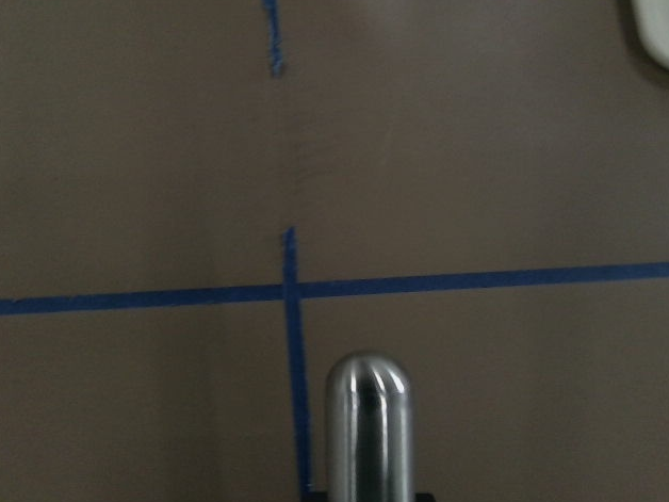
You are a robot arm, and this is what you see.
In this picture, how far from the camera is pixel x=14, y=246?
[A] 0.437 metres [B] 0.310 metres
B
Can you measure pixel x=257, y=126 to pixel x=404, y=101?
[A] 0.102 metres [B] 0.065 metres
A
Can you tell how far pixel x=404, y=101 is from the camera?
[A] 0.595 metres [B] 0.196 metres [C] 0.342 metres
C
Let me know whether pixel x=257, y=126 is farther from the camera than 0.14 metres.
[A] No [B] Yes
B
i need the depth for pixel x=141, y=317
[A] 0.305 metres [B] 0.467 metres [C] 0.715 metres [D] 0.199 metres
A
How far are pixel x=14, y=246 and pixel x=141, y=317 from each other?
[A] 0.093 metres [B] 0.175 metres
A
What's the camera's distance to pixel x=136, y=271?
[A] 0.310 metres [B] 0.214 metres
A
